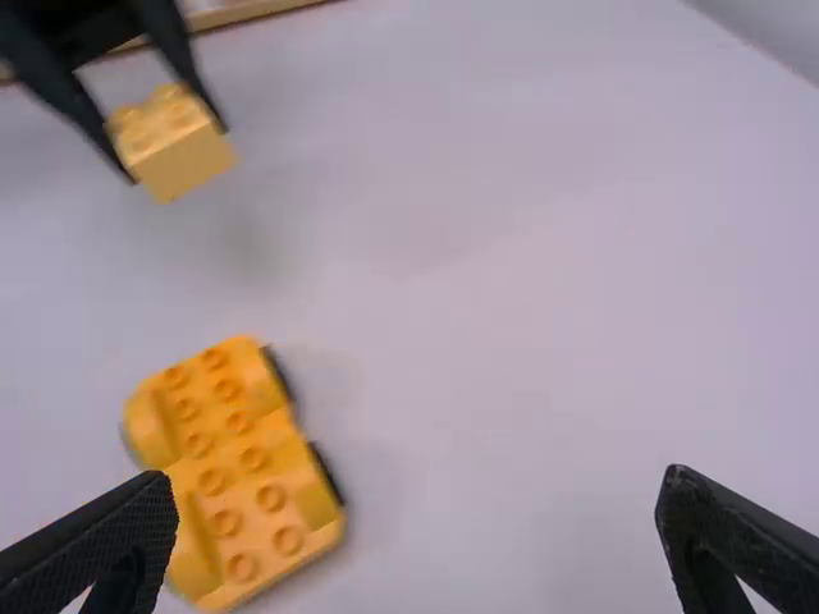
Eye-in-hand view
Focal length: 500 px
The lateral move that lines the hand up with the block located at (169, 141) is 8.2cm left.
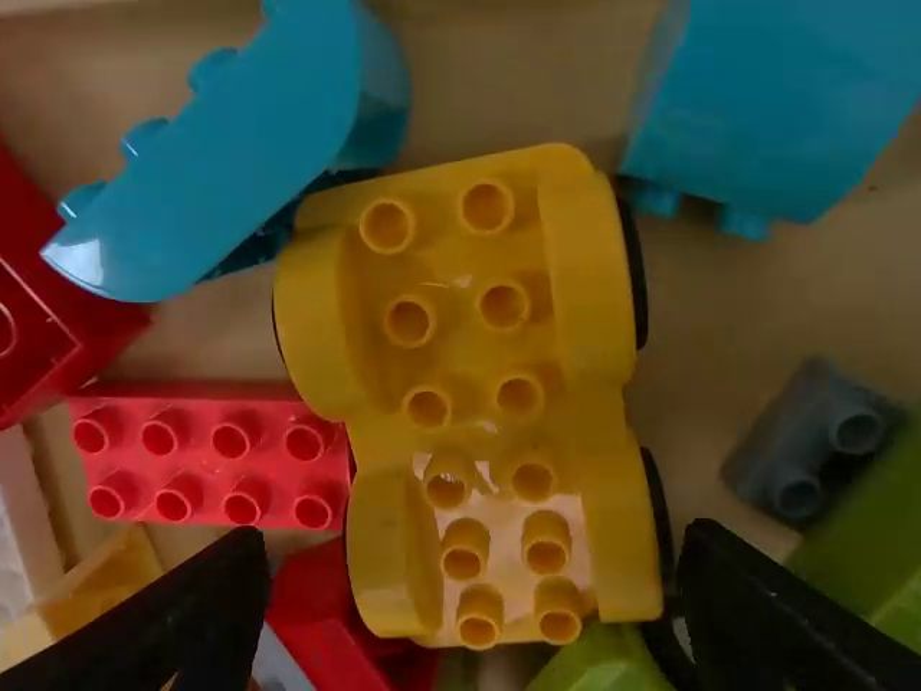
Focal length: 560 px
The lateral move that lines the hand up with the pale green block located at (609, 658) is 2.6cm right.
